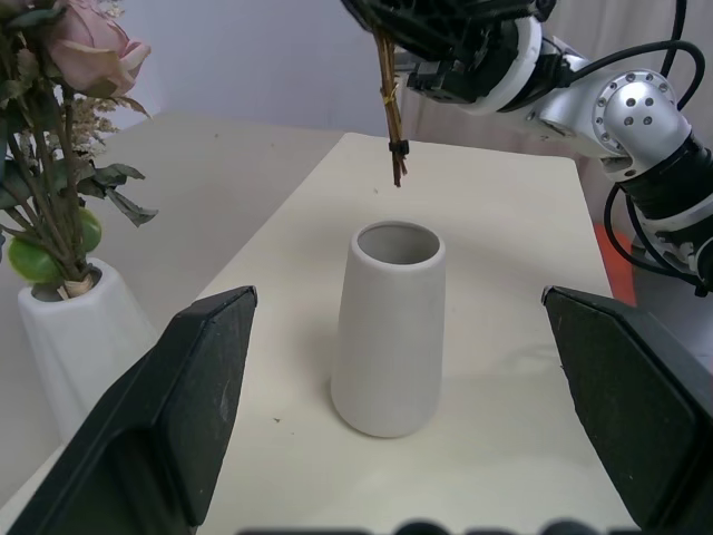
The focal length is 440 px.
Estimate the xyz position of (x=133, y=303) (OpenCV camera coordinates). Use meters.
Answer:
(-0.119, 0.018, 0.231)

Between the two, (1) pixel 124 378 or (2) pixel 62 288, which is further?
(2) pixel 62 288

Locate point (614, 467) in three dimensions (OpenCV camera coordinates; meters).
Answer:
(0.045, 0.034, 0.075)

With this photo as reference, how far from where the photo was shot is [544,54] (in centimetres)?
26.9

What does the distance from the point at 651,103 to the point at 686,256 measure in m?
0.118

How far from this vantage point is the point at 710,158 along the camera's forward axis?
29.2 cm

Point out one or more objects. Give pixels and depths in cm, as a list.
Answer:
- cone vase (390, 328): 25.2 cm

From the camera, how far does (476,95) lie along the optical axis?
0.875 feet

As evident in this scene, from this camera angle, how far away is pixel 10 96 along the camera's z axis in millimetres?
173

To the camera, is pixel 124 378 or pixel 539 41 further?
pixel 539 41

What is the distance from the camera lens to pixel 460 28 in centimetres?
23.9

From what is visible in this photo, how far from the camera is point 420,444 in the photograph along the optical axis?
303 mm

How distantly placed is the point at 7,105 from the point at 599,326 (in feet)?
0.748

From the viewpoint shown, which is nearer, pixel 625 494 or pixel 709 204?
pixel 625 494

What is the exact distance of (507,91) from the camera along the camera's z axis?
0.856 feet

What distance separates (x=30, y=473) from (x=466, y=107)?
0.375 metres

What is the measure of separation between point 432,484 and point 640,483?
0.236 meters

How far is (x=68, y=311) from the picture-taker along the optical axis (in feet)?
0.654
